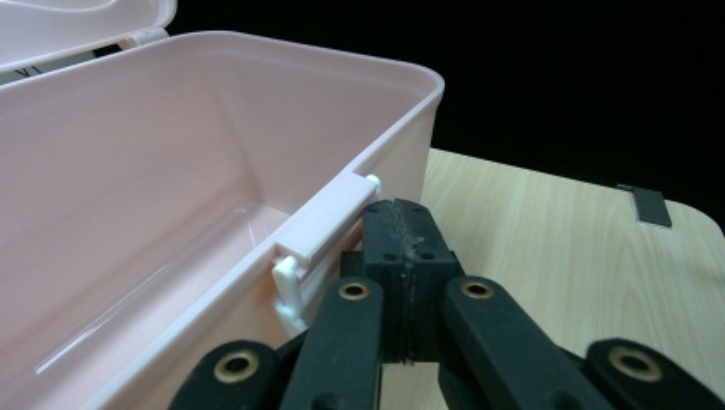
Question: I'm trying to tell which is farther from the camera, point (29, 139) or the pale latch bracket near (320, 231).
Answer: Point (29, 139).

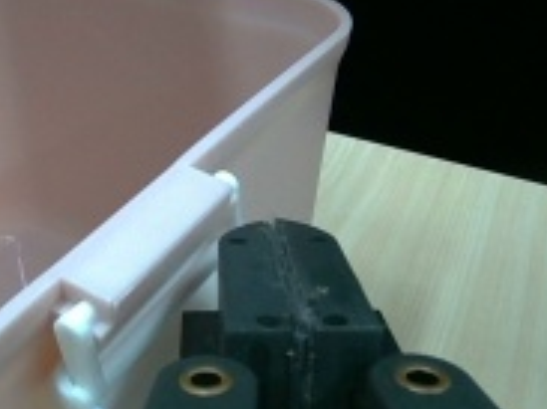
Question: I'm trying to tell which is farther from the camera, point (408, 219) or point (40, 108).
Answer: Point (408, 219).

